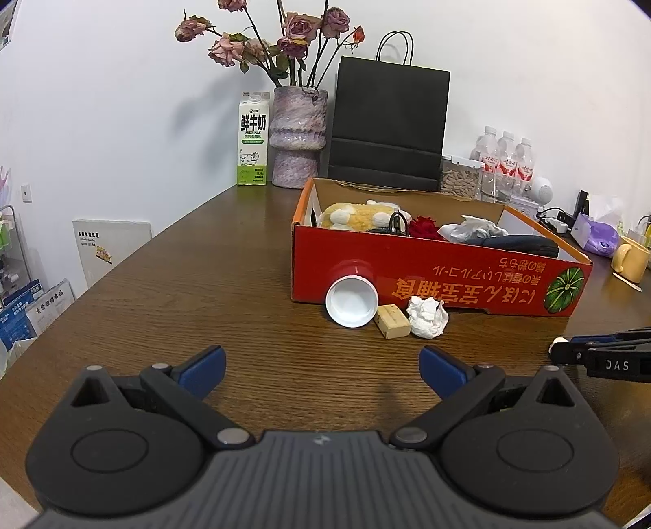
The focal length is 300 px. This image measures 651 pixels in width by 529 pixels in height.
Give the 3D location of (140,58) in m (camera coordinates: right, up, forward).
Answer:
(-0.569, 0.663, 0.636)

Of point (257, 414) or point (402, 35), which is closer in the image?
point (257, 414)

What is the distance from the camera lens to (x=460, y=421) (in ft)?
0.213

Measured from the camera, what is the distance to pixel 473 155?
704mm

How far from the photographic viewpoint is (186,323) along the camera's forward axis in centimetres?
22.9

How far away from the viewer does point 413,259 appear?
9.45 inches

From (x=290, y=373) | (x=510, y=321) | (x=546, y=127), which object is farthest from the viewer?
(x=546, y=127)

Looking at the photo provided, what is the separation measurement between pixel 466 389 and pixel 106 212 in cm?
117.2

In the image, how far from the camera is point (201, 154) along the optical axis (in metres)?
0.776

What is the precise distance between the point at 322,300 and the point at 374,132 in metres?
0.505

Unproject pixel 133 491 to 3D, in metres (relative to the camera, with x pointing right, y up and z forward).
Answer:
(-0.034, -0.039, 0.035)

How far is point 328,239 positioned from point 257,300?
8.8 cm

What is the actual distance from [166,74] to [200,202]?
42.1cm

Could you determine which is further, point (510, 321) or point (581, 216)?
point (581, 216)

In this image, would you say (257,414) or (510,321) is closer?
(257,414)

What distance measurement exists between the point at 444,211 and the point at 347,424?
1.256ft

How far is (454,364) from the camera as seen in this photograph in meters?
0.108

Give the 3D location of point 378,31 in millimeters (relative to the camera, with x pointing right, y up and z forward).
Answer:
(140, 618, 590)

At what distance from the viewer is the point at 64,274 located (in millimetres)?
1020

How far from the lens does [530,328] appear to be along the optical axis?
0.827 feet

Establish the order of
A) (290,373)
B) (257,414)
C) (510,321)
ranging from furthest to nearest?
(510,321) > (290,373) > (257,414)

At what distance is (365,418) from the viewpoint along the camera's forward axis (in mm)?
166

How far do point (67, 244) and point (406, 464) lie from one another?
1.435 m
